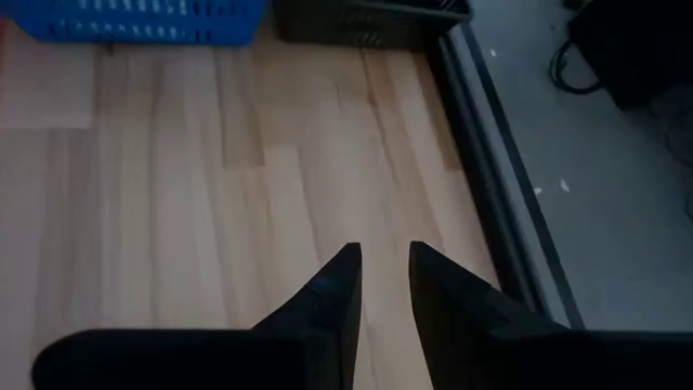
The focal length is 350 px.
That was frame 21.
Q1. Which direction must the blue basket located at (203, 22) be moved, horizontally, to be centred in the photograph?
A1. Right.

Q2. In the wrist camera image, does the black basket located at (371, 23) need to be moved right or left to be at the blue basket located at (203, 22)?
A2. Left.

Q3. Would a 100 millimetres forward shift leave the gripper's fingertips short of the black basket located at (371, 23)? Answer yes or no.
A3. Yes.

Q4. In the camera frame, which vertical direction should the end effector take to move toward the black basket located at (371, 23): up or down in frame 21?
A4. Up.

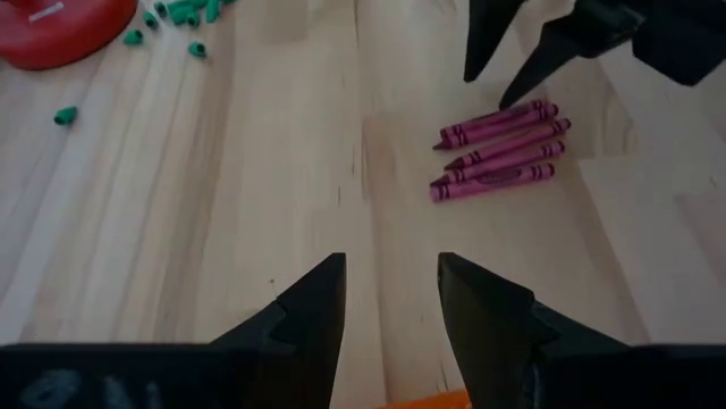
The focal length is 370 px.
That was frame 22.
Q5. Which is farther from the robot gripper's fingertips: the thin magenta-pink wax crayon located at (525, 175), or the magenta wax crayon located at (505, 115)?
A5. The magenta wax crayon.

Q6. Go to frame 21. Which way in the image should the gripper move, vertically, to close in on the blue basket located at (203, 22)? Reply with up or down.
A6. Up.

